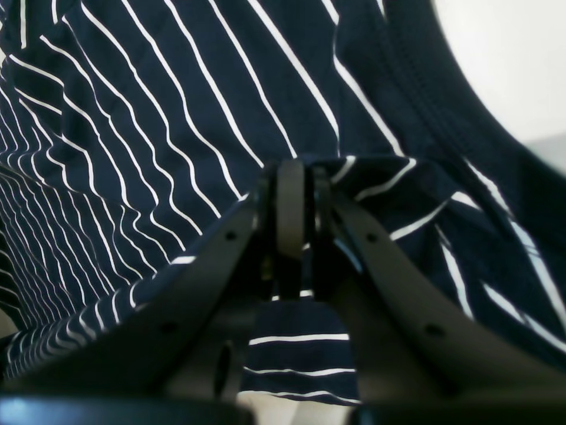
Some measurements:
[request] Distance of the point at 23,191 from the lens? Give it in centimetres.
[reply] 39.9 cm
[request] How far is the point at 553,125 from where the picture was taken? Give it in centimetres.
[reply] 11.4 cm
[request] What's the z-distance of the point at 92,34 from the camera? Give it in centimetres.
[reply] 24.0 cm
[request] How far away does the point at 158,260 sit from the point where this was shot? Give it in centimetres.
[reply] 28.0 cm
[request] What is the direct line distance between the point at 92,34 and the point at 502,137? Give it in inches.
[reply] 10.7 in
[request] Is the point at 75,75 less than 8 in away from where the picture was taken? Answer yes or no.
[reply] no
